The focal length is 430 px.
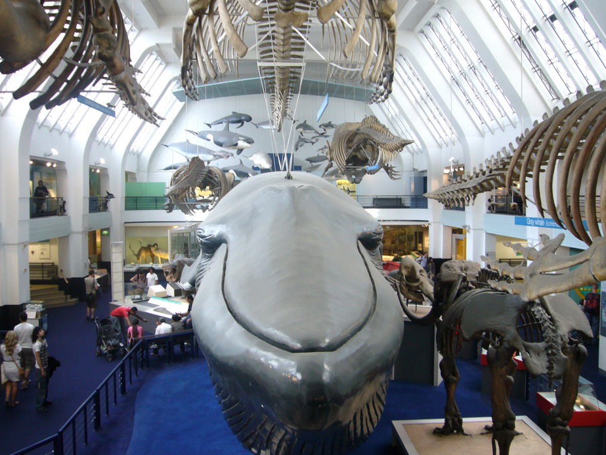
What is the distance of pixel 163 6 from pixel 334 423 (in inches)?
752

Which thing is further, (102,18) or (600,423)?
(600,423)

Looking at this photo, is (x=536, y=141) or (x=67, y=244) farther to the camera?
(x=67, y=244)

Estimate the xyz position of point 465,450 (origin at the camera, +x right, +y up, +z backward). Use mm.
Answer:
(1784, -2438, -4742)

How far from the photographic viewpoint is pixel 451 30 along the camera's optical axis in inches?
615

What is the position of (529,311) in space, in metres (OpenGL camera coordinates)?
(2.09, -0.78, -4.01)

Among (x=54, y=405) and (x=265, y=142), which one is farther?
(x=265, y=142)

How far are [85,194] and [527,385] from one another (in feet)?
55.9

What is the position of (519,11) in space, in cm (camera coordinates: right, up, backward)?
(625, 623, -1253)

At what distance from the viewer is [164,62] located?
1930 centimetres

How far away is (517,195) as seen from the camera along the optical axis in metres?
16.9

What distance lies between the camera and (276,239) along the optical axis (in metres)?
1.53

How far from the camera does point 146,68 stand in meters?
19.9

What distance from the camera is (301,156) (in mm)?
29290

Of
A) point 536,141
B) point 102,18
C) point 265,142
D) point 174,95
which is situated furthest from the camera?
point 265,142

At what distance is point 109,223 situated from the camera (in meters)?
20.8

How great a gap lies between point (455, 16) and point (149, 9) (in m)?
10.6

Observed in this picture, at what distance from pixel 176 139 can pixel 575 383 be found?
87.9 feet

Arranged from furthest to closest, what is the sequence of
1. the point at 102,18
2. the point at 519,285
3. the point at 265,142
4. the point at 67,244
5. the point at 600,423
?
the point at 265,142 → the point at 67,244 → the point at 600,423 → the point at 519,285 → the point at 102,18

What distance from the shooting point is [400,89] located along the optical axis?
899 inches

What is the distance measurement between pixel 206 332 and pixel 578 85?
41.3 ft

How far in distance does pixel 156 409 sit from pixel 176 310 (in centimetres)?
566

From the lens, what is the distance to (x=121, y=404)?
6735 millimetres
